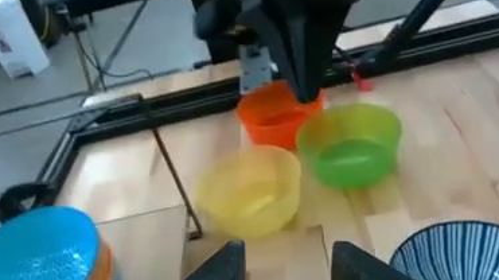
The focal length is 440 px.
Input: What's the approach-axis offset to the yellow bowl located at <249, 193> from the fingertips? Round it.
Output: 16 inches
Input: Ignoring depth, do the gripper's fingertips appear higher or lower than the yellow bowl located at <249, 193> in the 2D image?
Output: lower
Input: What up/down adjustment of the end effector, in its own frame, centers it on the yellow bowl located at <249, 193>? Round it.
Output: 5 inches down
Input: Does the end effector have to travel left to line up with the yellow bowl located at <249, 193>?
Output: yep
